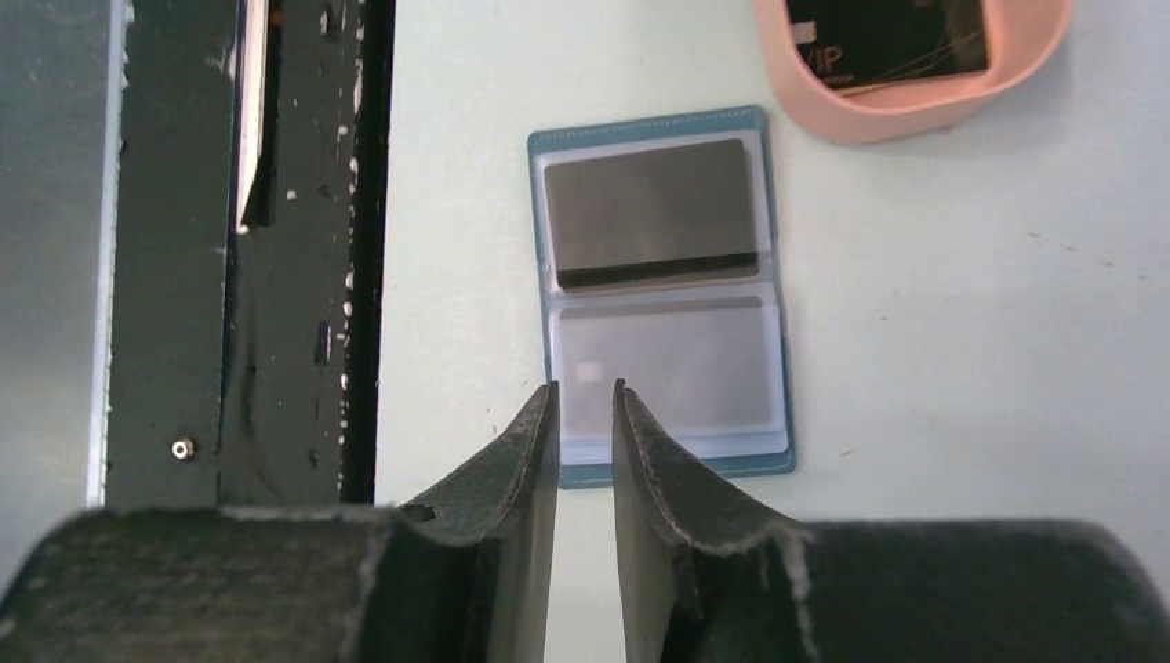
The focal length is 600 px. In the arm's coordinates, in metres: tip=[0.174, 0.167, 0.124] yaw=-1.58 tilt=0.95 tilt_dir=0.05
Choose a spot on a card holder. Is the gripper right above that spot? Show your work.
Card holder: at (651, 192)
Where the gripper would land: (605, 384)
Offset right in the image ≈ 0.020 m
Offset up in the image ≈ 0.082 m
Image right, in the arm's axes = (cos(yaw), sin(yaw)) = (cos(-1.58), sin(-1.58)) = (-0.009, -1.000)
Image up, in the arm's axes = (-sin(yaw), cos(yaw)) = (1.000, -0.009)
Move = offset right × image right + offset up × image up = 0.020 × (-0.009, -1.000) + 0.082 × (1.000, -0.009) = (0.082, -0.021) m
Target = tip + move = (0.174, 0.167) + (0.082, -0.021) = (0.256, 0.146) m
Length of the move = √(0.082² + (-0.021)²) = 0.085 m
Lined up (within 0.02 m)? 0.085 ≥ 0.02, so no
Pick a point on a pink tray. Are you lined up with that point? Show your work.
Pink tray: at (952, 97)
Where the gripper would land: (605, 384)
Offset right in the image ≈ 0.146 m
Offset up in the image ≈ 0.119 m
Image right, in the arm's axes = (cos(yaw), sin(yaw)) = (cos(-1.58), sin(-1.58)) = (-0.009, -1.000)
Image up, in the arm's axes = (-sin(yaw), cos(yaw)) = (1.000, -0.009)
Move = offset right × image right + offset up × image up = 0.146 × (-0.009, -1.000) + 0.119 × (1.000, -0.009) = (0.118, -0.147) m
Target = tip + move = (0.174, 0.167) + (0.118, -0.147) = (0.292, 0.020) m
Length of the move = √(0.118² + (-0.147)²) = 0.189 m
Lined up (within 0.02 m)? 0.189 ≥ 0.02, so no
